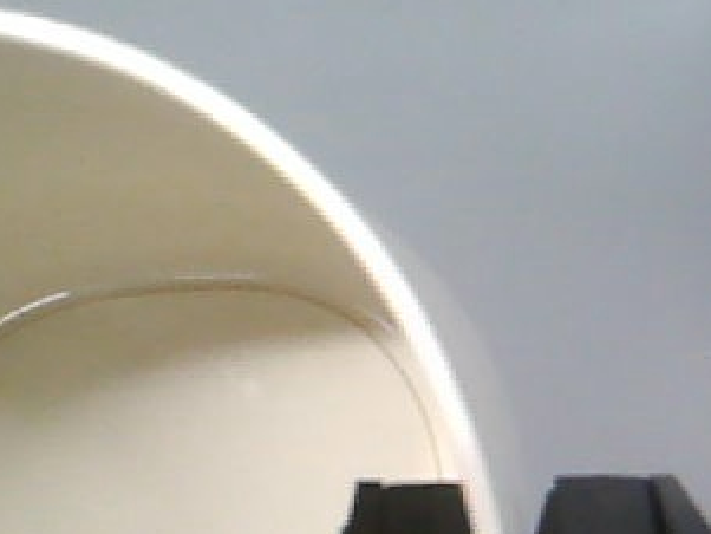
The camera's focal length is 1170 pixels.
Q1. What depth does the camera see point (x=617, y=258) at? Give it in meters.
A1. 1.344 m.

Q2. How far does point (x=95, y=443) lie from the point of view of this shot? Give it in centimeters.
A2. 18.5 cm.

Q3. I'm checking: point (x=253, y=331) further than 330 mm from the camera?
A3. No.

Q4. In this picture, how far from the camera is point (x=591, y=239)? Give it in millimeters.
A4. 1347 mm.

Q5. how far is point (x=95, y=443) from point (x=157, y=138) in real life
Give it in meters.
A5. 0.058 m.

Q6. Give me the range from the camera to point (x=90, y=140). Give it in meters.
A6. 0.153 m.

